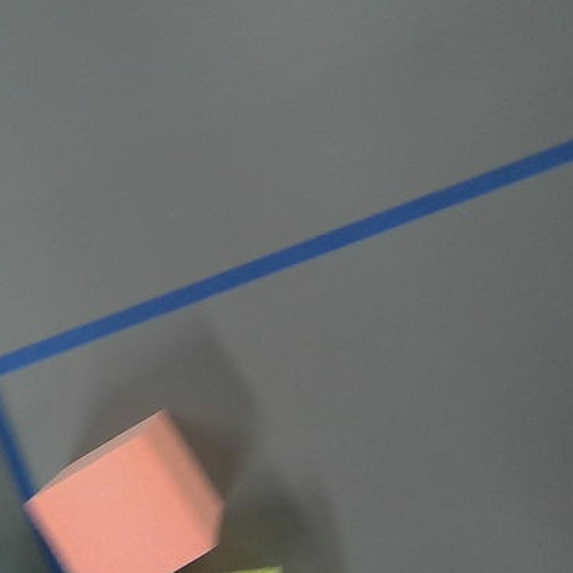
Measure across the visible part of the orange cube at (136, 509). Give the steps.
Actual span ≈ 8.0 cm
Endpoints: (59, 557), (201, 469)
Span in the image = √((201 − 59)² + (557 − 469)²) = 167 px
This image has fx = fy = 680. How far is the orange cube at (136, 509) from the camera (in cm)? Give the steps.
Depth = focal length × actual span ÷ span in the image = 680 × 8.0 ÷ 167 = 32.6 cm
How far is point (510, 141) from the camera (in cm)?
33.7
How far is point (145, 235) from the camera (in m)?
0.35
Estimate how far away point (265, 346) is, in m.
0.35
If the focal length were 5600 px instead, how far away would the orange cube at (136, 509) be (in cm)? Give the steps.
Depth = focal length × actual span ÷ span in the image = 5600 × 8.0 ÷ 167 = 268.3 cm
